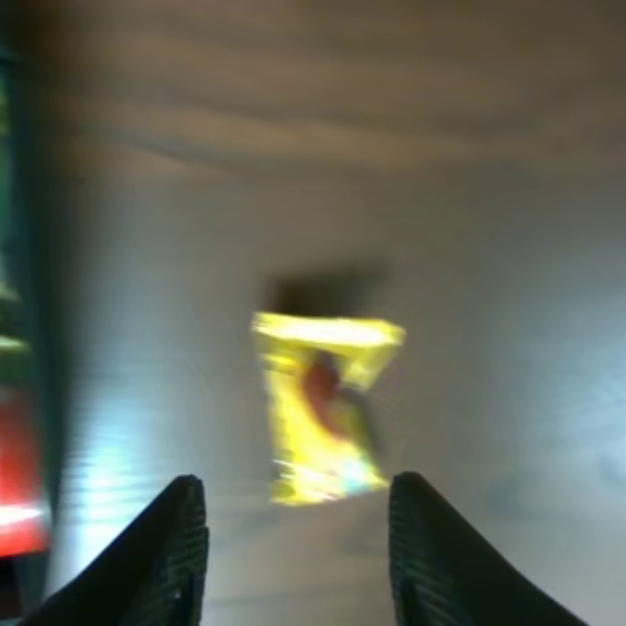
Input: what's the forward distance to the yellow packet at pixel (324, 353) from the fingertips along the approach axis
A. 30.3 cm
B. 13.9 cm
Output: B
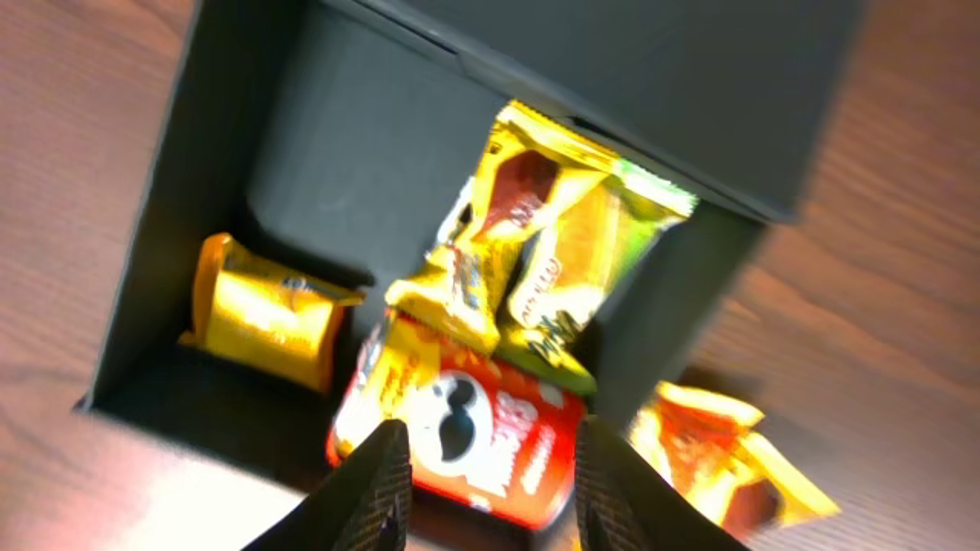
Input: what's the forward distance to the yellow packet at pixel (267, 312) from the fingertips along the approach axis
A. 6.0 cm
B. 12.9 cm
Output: B
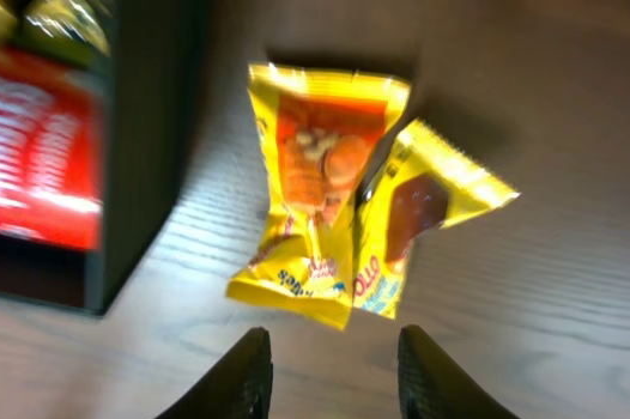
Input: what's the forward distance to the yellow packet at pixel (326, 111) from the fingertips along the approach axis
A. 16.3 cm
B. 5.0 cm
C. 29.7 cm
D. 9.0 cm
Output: D
